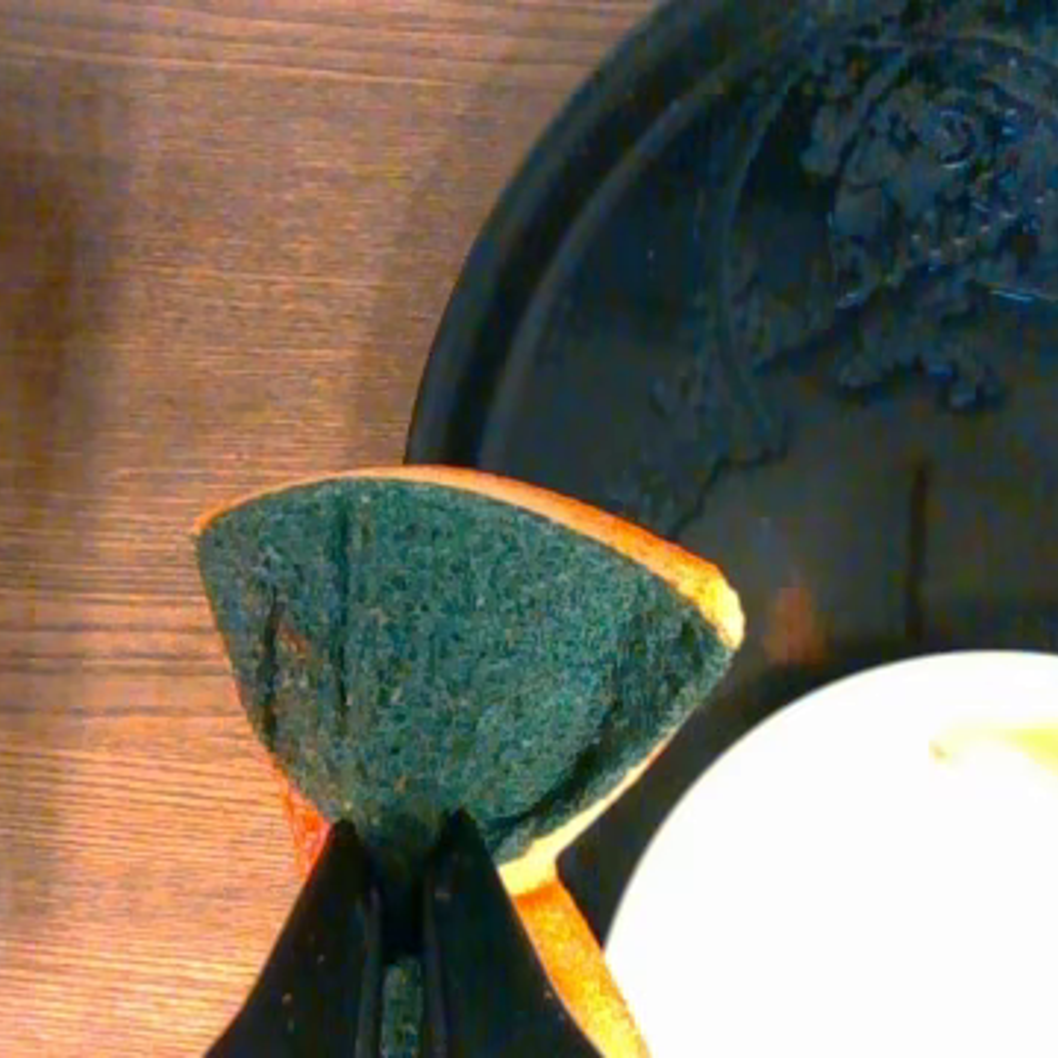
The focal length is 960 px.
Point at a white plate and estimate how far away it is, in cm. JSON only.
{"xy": [897, 900], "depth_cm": 22.2}
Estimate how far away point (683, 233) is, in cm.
23.5
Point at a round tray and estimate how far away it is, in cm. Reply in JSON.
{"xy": [897, 318], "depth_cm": 23.3}
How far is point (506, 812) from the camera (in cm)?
9.2
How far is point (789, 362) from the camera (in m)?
0.233
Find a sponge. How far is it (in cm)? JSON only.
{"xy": [480, 642], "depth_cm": 9.1}
